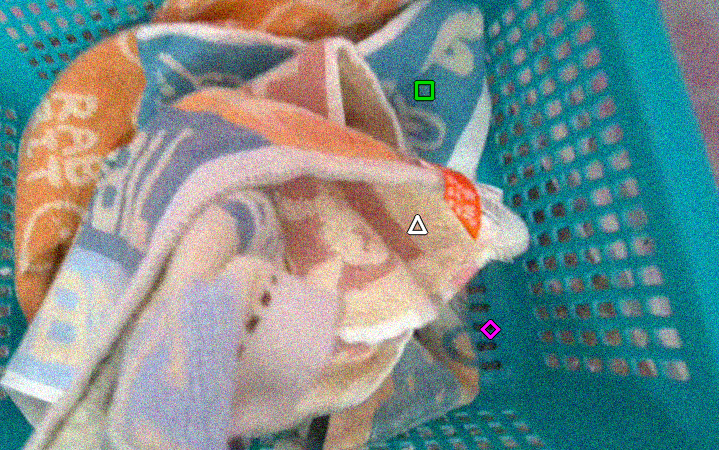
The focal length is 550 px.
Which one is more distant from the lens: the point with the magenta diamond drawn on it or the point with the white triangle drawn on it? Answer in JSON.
{"estimate": "point with the magenta diamond drawn on it"}
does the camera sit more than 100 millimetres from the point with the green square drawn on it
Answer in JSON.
{"estimate": true}
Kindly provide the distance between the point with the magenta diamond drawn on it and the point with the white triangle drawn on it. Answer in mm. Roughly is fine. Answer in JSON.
{"estimate_mm": 147}
